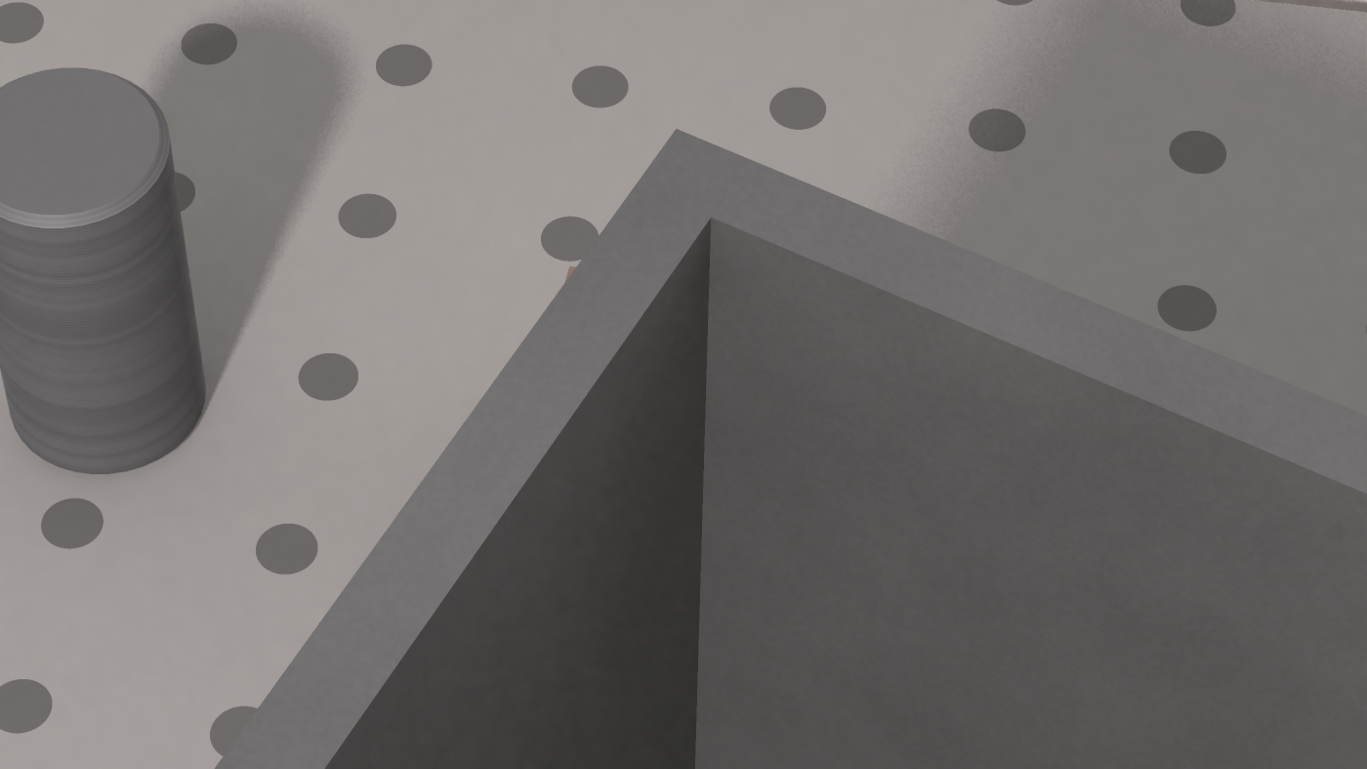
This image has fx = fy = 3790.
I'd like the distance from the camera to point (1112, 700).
Approx. 42.1 cm.

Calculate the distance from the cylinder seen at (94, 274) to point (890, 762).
Approx. 15.4 cm.

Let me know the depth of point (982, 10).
Approx. 64.5 cm.

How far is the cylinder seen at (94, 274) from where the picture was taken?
Approx. 54.4 cm.

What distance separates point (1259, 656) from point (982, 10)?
Approx. 26.1 cm.

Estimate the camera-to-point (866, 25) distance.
Approx. 64.2 cm.

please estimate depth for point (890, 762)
Approx. 45.4 cm.

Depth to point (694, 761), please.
Approx. 47.7 cm.

